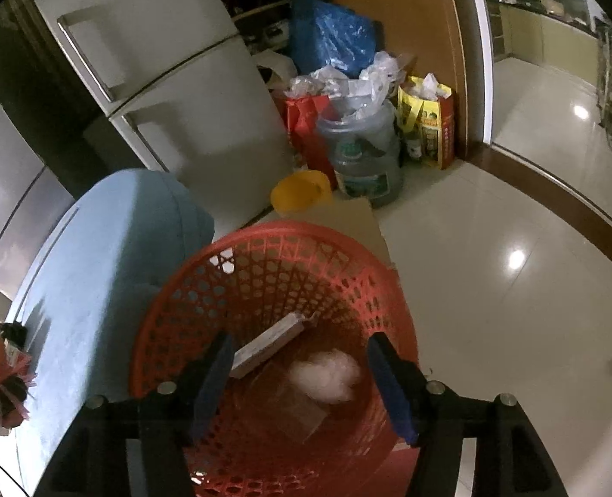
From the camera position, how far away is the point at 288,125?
0.95 metres

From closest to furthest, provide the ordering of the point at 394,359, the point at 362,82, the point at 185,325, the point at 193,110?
1. the point at 394,359
2. the point at 185,325
3. the point at 193,110
4. the point at 362,82

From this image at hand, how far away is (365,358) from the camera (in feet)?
0.87

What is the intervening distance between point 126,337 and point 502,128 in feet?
5.47

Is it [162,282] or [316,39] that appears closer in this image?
[162,282]

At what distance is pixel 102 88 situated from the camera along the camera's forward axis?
495 millimetres

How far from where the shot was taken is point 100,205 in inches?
14.90

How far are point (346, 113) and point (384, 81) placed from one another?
20.4cm

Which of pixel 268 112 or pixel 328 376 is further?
pixel 268 112

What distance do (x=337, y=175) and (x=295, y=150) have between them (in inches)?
9.25

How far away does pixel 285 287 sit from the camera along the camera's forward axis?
28.2 centimetres

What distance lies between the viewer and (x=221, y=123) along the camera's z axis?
0.81 metres

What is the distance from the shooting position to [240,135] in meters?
0.88

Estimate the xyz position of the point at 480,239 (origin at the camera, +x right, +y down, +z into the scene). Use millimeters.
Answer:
(588, -40, 753)

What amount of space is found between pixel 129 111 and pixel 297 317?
31.36 inches

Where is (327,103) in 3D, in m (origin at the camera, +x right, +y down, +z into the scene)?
(0.082, -0.526, 0.859)

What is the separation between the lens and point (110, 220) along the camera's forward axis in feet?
0.99

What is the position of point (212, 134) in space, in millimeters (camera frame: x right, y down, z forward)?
(-316, -394, 813)

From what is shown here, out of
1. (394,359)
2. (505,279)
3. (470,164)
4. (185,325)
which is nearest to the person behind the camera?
(394,359)

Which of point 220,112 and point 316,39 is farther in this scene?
point 316,39

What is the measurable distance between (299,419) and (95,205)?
52.1 centimetres

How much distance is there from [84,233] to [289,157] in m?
0.84

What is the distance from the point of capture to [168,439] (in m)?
0.05
